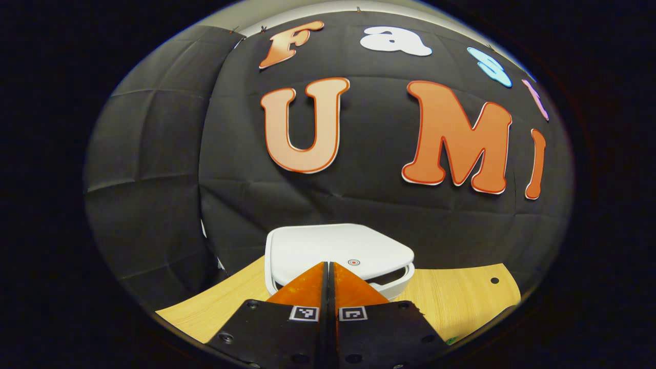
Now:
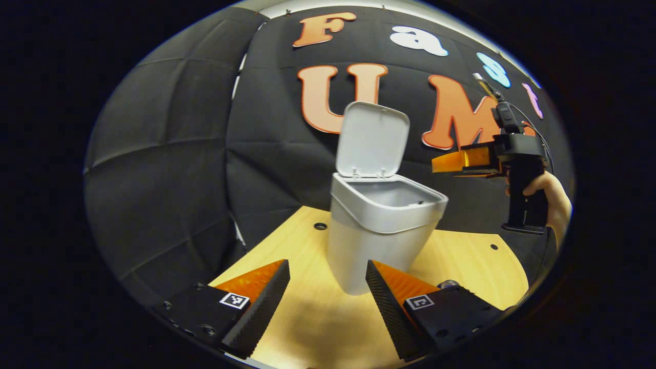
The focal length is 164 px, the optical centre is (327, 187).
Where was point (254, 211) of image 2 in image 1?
[231, 245]
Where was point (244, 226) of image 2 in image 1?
[223, 258]
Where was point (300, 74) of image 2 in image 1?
[262, 101]
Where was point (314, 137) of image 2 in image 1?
[281, 175]
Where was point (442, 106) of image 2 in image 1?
[427, 125]
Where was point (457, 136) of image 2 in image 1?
[450, 163]
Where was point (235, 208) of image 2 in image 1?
[213, 241]
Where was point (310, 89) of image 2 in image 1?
[271, 119]
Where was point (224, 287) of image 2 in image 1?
on the gripper
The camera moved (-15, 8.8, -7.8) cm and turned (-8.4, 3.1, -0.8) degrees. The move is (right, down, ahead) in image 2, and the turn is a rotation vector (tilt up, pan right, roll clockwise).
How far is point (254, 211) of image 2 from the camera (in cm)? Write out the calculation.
In image 1: (231, 245)
Lens distortion: too large to triangulate
Estimated depth ~ 75.7 cm
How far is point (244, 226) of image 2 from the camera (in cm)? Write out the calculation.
In image 1: (223, 258)
Lens distortion: too large to triangulate
Estimated depth ~ 78.0 cm
